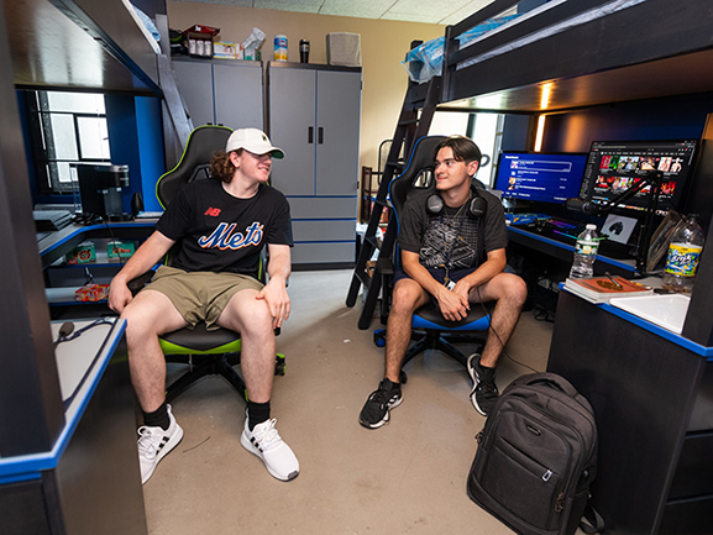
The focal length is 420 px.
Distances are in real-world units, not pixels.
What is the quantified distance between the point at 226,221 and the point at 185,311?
1.56ft

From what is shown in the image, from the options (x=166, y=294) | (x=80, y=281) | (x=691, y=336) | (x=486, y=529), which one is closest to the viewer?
(x=691, y=336)

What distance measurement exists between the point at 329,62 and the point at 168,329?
3.27 meters

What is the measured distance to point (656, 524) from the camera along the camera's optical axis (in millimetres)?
1225

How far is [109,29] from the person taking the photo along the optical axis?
4.61ft

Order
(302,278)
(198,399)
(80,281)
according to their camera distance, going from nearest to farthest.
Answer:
(198,399) < (80,281) < (302,278)

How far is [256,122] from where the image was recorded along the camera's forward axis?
3849 millimetres

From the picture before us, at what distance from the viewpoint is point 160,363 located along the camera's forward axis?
1.56 meters

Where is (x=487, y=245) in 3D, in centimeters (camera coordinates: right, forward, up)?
(66, 222, 11)

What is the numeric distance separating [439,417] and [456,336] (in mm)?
890

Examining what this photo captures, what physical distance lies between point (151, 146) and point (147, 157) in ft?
0.31

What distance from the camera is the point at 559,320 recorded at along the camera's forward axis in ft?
5.31

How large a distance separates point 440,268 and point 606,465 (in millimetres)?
1126

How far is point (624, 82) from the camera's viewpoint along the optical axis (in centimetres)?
203

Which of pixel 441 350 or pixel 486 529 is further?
pixel 441 350

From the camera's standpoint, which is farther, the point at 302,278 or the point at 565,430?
the point at 302,278

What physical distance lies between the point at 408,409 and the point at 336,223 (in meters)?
2.56

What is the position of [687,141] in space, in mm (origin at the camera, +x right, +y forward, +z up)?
(1580, 2162, 606)

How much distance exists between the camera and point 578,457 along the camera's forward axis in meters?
1.29

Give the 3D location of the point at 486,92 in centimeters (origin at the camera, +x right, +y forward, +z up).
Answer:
(64, 217, 88)

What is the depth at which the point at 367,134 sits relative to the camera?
5.69 metres

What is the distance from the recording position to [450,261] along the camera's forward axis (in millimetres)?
2272

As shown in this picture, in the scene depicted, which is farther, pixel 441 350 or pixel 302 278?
pixel 302 278
